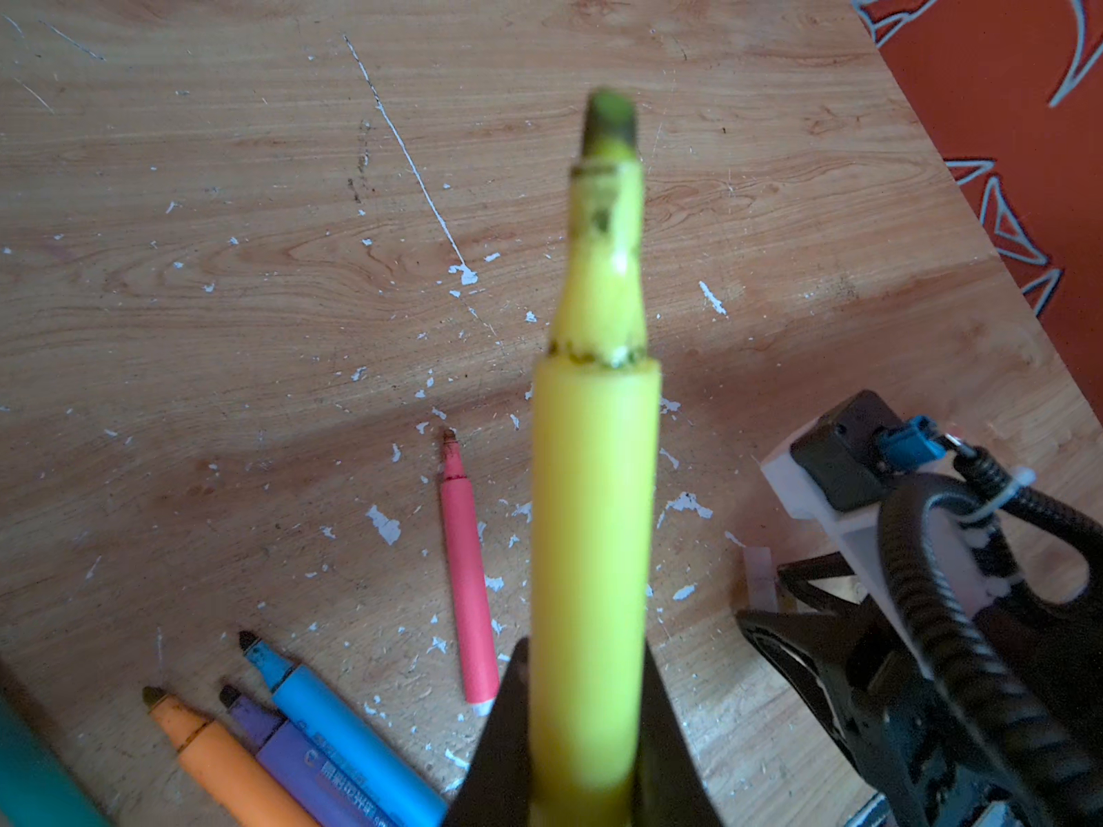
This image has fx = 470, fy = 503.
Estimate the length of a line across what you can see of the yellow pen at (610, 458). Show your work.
Real size ≈ 1.5 cm
Edges: (532, 457), (656, 460)
Size in pixels = sqrt((656 - 532)^2 + (460 - 457)^2) = 124 px
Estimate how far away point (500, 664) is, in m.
0.225
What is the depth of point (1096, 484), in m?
0.412
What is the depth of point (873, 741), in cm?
16.6
